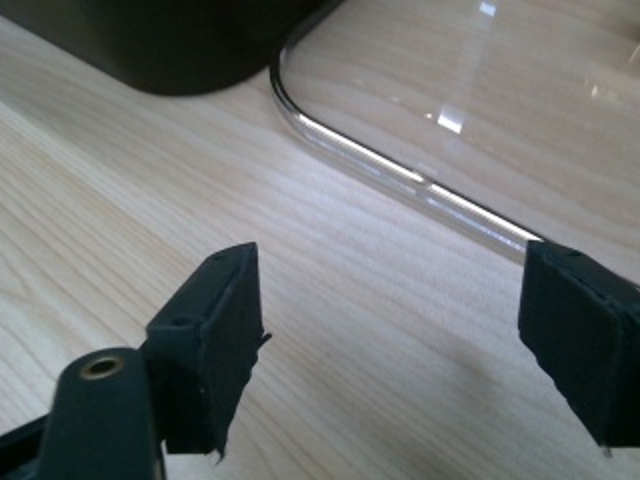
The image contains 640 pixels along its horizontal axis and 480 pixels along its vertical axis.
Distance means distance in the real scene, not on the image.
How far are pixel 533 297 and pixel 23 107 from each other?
0.198 m

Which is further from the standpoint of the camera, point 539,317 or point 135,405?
point 539,317

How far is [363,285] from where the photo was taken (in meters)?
0.131

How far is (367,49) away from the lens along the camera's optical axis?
0.181 m

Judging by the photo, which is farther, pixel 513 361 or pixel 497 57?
pixel 497 57

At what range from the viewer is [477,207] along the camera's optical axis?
0.133m

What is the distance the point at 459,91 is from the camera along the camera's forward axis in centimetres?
16.5

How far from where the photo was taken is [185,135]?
16.7cm

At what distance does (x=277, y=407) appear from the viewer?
0.385 feet

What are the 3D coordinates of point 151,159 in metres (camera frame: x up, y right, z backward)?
(0.029, -0.061, -0.163)

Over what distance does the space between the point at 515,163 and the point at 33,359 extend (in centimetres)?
16.3

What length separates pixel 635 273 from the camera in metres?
0.124

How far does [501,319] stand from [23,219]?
159mm

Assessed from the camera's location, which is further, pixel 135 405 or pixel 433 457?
pixel 433 457

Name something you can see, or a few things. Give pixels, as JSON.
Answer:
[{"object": "clear lid", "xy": [403, 181]}]

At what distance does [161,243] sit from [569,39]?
0.180m

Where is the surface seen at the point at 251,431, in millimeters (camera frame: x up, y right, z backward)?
(-50, -18, -115)

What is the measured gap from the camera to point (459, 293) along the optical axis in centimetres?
12.7
